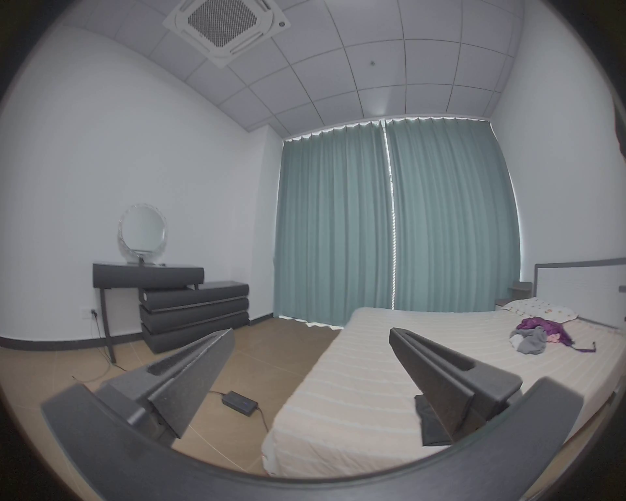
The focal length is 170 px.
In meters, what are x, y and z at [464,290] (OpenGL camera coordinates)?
(1.703, -0.441, -1.465)

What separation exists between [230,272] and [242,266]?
245 millimetres

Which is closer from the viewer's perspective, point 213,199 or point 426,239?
point 426,239

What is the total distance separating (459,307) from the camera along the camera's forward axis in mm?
1472

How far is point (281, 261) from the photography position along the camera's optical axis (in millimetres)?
2441

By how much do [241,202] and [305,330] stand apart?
1918 millimetres

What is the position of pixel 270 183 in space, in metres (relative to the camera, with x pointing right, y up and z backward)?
(-0.620, 0.997, -2.357)

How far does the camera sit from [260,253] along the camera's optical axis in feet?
7.278

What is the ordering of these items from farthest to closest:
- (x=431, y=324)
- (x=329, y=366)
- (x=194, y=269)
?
(x=194, y=269) > (x=431, y=324) > (x=329, y=366)

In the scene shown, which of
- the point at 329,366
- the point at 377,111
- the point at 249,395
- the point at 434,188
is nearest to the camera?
the point at 329,366

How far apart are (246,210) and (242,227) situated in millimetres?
235

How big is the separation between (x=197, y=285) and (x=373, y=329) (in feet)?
5.305

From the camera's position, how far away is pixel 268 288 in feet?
7.748

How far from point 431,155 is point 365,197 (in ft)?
3.442

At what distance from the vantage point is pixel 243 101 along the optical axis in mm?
1691

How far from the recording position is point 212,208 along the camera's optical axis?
192.0cm

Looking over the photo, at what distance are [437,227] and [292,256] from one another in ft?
6.164

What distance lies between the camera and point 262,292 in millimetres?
2259

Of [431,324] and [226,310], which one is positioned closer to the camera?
[431,324]

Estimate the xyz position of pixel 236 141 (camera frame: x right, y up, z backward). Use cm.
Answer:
(-114.5, 165.2, -214.3)

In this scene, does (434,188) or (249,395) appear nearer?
(249,395)

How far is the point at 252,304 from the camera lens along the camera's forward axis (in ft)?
6.787

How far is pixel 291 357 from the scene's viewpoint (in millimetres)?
1367
